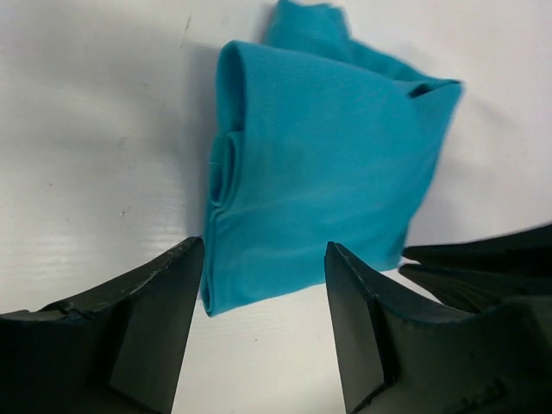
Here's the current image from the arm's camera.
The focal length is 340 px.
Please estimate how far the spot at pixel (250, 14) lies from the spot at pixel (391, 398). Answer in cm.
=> 19.8 centimeters.
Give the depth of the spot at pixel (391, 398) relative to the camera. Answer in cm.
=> 6.9 centimeters.
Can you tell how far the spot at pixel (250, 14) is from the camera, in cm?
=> 19.1 centimeters.
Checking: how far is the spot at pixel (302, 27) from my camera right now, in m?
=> 0.198 meters.
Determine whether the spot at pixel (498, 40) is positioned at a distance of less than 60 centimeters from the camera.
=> Yep.
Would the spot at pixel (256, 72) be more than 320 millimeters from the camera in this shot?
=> Nope.
